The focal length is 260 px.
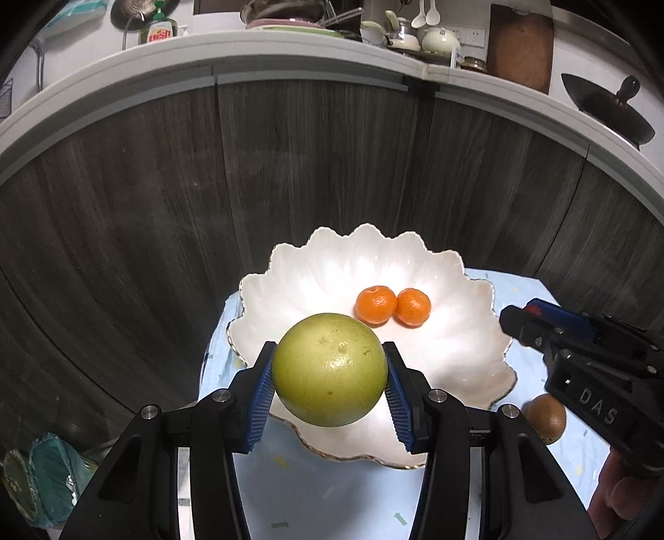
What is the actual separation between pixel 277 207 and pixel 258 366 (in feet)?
1.185

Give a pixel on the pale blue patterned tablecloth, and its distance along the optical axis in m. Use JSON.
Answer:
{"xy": [523, 291], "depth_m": 0.351}

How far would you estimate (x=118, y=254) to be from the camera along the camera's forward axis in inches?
10.44

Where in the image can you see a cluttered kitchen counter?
(291,46)

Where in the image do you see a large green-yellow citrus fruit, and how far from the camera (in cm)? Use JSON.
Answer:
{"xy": [330, 370], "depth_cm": 8.1}

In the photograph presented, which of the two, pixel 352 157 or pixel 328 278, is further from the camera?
pixel 352 157

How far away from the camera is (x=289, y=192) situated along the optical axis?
1.335 feet

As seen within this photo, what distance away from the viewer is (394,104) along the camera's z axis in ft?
1.369

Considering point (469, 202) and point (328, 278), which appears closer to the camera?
point (328, 278)

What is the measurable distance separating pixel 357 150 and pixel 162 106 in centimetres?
35.4

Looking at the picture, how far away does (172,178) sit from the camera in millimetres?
268

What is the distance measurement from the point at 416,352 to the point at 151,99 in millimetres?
431

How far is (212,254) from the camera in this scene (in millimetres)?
378

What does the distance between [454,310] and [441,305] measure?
1.8cm

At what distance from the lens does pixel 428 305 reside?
0.909ft

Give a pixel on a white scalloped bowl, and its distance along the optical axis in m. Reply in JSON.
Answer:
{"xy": [299, 270], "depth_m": 0.299}

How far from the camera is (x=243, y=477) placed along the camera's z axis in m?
0.164

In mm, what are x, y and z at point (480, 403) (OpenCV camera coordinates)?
(135, 108, 180)

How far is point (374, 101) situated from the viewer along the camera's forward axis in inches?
15.25

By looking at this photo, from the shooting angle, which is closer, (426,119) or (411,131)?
(426,119)

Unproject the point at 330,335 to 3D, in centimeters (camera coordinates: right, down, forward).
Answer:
(0.1, 1.8, 8.8)

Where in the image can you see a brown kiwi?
(546, 418)
